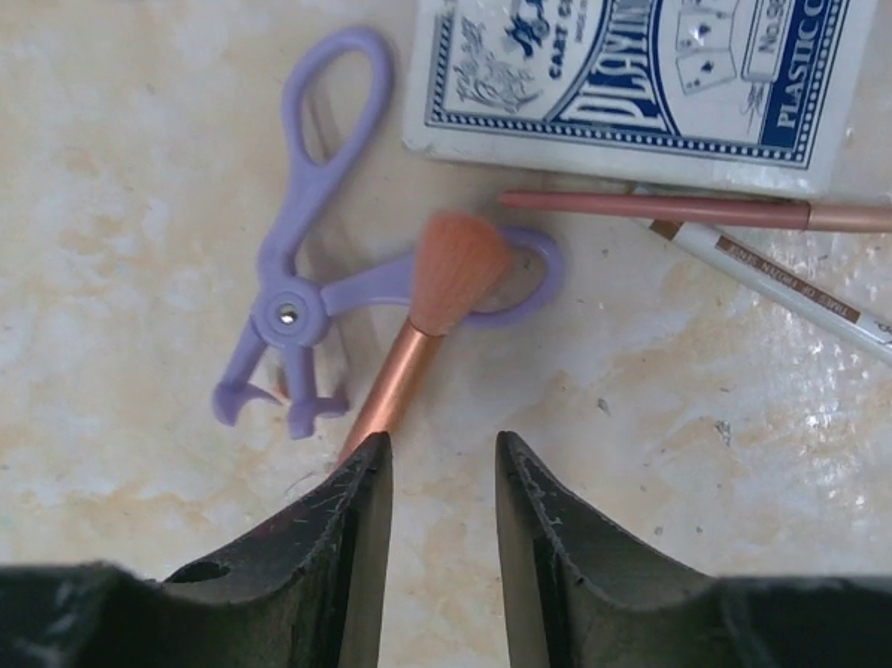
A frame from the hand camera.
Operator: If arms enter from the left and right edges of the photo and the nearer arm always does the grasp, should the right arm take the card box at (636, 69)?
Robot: Yes.
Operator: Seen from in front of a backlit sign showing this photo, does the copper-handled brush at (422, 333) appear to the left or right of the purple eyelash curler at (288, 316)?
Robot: Right.
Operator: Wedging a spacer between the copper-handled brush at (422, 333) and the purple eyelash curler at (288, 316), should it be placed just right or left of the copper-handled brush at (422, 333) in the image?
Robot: Left.
